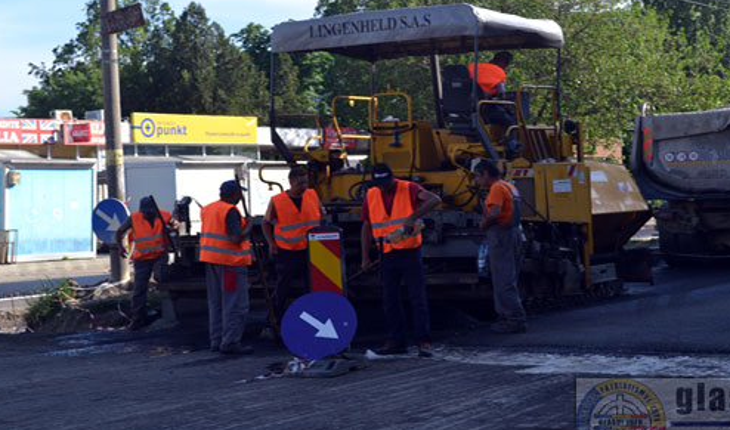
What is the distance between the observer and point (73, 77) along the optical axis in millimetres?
64042

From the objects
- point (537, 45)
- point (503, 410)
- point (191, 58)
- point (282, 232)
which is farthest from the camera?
point (191, 58)

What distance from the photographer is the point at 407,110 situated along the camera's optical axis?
37.6 ft

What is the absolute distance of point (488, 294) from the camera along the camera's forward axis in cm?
994

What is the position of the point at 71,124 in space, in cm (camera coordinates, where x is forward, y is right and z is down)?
(3443, -948, -291)

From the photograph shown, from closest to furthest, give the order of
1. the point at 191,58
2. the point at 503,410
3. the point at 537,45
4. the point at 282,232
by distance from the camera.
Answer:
the point at 503,410, the point at 282,232, the point at 537,45, the point at 191,58

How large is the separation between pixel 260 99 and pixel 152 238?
4186cm

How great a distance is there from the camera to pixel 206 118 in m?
37.2

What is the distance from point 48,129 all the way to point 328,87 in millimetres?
21615

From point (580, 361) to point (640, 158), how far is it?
391 inches

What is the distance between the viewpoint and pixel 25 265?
23.1 meters

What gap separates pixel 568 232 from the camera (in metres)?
11.2

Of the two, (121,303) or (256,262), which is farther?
(121,303)

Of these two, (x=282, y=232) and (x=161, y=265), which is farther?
(x=161, y=265)

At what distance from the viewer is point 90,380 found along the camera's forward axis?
316 inches

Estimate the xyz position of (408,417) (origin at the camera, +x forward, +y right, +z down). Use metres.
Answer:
(5.96, 0.24, 1.12)

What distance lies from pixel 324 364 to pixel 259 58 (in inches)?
2139

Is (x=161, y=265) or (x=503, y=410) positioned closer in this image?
(x=503, y=410)

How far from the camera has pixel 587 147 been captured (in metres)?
27.2

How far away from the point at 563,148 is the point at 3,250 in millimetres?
15542

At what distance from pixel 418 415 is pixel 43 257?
20265mm

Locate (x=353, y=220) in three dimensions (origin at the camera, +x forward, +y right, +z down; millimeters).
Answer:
(10891, -113, 59)

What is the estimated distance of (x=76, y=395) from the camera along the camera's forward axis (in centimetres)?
732
